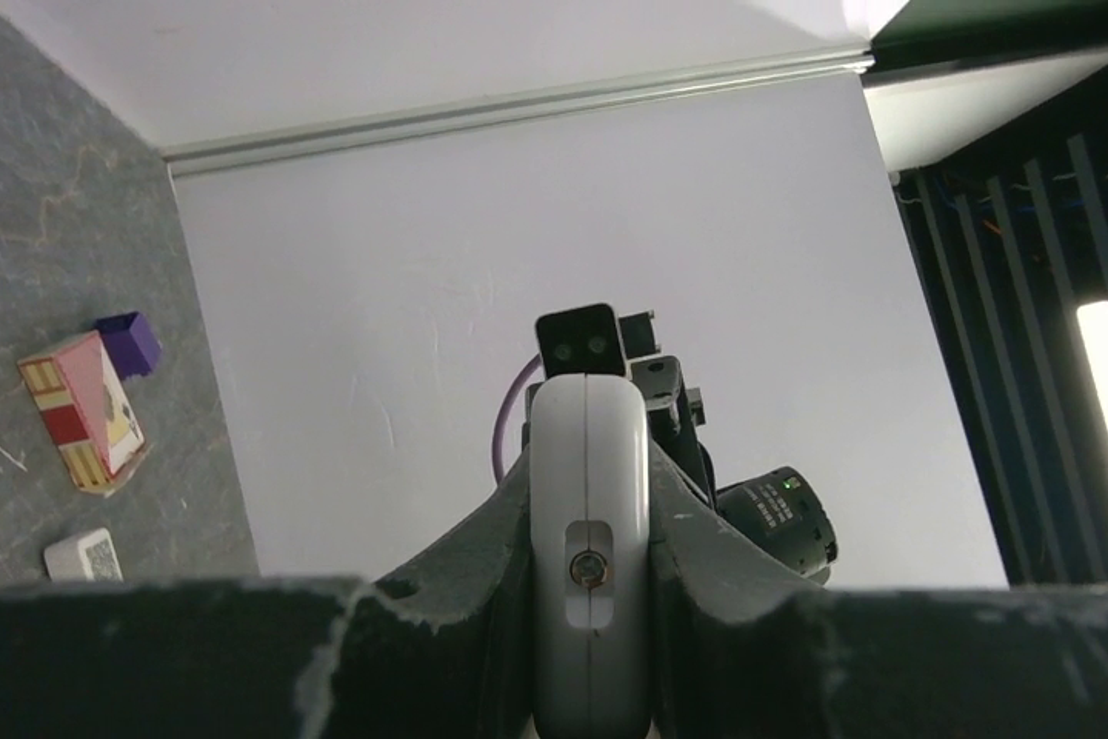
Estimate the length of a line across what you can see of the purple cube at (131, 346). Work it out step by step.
Actual span: about 4.7 cm
Edge pixels: (117, 316), (145, 374)
Span in the image = sqrt((145 - 117)^2 + (374 - 316)^2) = 64 px
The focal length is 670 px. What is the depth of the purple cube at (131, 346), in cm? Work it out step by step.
Distance from the camera = focal length * actual span / span in the image = 670 * 4.7 / 64 = 49.2 cm
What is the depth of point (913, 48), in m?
1.337
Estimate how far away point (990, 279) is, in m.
2.205
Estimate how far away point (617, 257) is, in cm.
87.3
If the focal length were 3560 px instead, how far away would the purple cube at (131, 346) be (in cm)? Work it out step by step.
Distance from the camera = focal length * actual span / span in the image = 3560 * 4.7 / 64 = 261.4 cm
